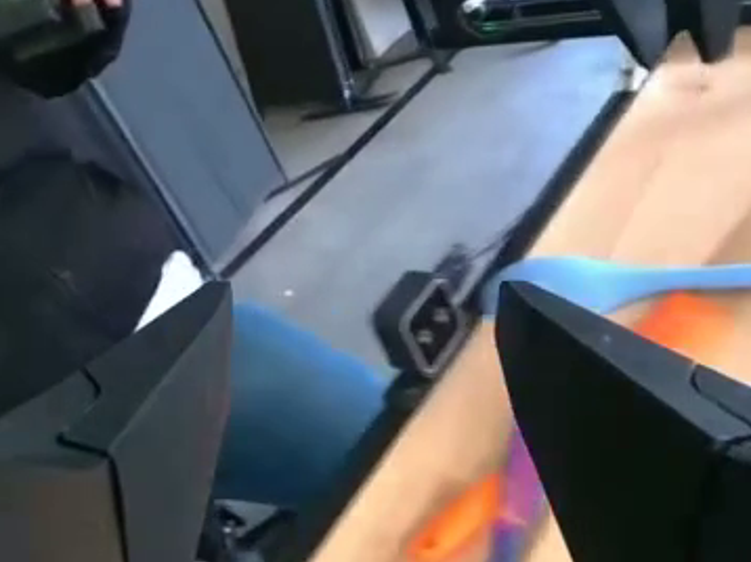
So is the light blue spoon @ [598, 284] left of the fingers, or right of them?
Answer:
Hmm, right.
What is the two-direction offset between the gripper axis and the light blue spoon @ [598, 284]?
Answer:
Move 0.165m right and 0.145m down.
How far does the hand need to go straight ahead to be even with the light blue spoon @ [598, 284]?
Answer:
I'd say 0.272m.
